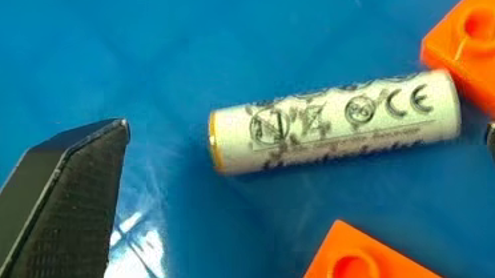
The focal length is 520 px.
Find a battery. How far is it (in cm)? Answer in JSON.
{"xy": [383, 115], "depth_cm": 10.0}
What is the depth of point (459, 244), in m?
0.099
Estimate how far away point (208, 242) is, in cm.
11.0
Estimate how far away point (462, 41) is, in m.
0.104
